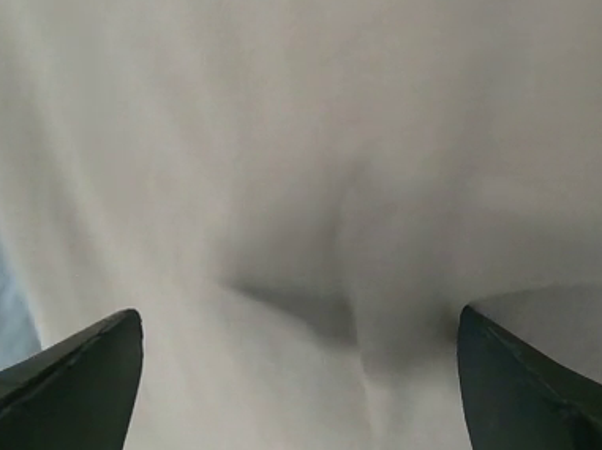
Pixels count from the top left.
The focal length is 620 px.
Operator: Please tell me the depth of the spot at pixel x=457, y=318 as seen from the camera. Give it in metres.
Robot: ~0.149 m
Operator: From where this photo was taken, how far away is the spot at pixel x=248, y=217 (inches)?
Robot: ~6.3 in
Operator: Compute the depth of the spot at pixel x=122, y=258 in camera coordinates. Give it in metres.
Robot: ~0.187 m
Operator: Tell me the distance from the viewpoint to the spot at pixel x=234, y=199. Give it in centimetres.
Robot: ~16.0 cm
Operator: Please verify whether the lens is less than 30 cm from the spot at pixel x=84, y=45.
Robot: yes
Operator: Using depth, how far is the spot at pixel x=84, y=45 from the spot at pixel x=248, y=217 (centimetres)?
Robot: ~5.9 cm
